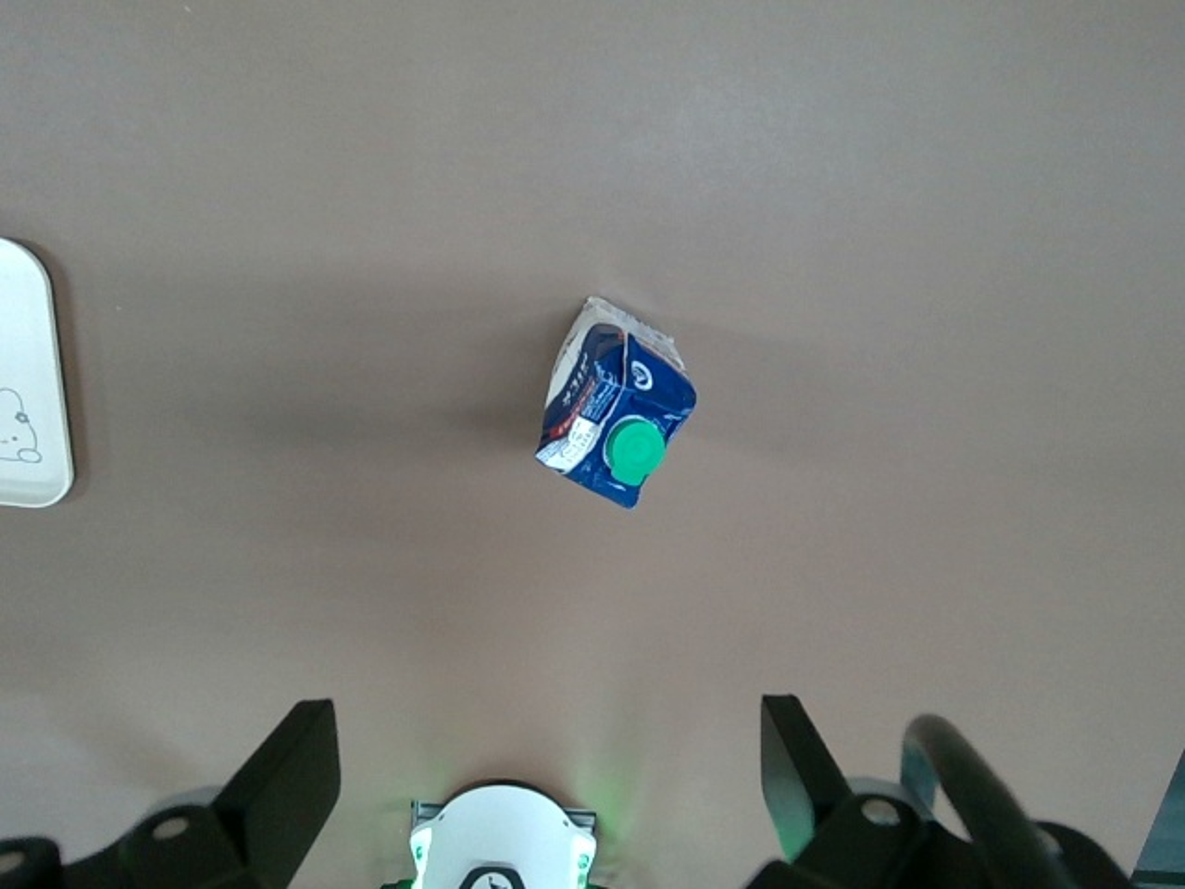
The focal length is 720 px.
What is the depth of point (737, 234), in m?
0.548
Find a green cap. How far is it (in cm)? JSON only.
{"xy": [636, 449], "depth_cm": 38.6}
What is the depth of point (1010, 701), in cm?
69.4
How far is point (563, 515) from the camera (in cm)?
62.2
